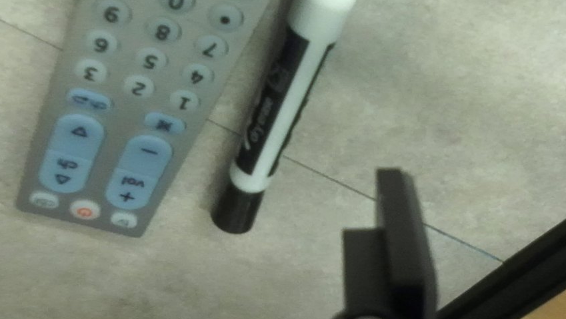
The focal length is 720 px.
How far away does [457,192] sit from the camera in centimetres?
30.6

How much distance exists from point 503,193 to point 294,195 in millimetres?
91

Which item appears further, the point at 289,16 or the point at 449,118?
the point at 449,118

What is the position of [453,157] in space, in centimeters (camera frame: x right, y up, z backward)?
(7.0, 0.1, -29.0)

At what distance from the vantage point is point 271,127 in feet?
0.84

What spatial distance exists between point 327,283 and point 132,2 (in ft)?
0.62

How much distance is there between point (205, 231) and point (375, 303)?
21.4 cm

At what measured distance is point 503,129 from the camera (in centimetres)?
27.9

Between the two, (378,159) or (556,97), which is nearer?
(556,97)

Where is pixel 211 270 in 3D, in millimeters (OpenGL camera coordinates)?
(-33, -52, -341)

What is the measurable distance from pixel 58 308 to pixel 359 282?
271 mm

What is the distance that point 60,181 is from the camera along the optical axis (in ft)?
0.87

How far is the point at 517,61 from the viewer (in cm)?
25.6

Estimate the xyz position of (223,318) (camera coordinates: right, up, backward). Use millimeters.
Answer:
(-30, -81, -369)

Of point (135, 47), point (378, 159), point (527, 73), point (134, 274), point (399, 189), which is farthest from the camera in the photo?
point (134, 274)

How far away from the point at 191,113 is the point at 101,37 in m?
0.04

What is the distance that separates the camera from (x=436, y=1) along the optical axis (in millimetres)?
239

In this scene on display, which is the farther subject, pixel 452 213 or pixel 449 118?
pixel 452 213

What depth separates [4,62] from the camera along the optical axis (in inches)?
10.04

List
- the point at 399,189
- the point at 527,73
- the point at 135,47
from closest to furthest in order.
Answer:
the point at 399,189
the point at 135,47
the point at 527,73

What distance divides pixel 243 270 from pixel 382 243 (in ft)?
0.73

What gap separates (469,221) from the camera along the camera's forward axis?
0.32m

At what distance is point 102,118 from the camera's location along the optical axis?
243 mm
